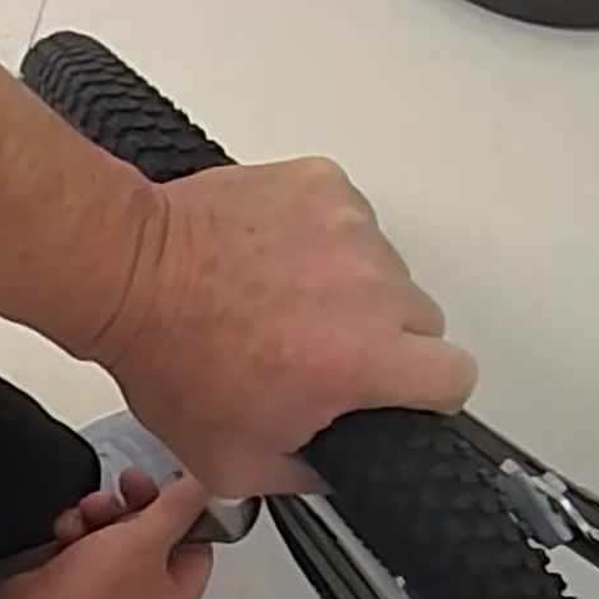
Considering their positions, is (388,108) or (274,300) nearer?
(274,300)

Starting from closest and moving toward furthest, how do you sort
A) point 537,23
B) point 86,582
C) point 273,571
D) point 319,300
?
point 319,300
point 86,582
point 273,571
point 537,23

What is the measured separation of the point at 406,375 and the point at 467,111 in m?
0.712

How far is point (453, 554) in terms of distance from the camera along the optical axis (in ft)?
0.943

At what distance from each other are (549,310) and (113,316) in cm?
70.6

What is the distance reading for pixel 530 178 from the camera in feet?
3.036

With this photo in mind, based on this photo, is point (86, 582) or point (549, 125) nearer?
point (86, 582)

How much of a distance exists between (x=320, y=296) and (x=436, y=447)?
66 mm

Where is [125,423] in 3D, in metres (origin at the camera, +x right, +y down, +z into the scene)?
(-0.146, 0.105, 0.751)

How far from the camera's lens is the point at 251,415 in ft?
0.908

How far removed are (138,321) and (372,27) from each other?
752 millimetres

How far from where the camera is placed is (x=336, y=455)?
0.296 metres

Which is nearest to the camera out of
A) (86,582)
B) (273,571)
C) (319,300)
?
(319,300)

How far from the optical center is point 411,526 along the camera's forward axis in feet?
0.949

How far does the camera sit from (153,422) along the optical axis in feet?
0.953

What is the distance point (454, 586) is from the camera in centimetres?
28.7

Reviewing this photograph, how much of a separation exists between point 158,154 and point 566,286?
0.659m

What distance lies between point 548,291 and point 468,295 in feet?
0.268

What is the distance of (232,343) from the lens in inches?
10.86

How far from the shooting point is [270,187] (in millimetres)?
301

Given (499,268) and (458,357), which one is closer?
(458,357)

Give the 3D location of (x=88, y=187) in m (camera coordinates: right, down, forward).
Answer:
(-0.062, -0.033, 0.261)

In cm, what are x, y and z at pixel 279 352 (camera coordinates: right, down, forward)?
(-0.6, 1.6, 27.2)
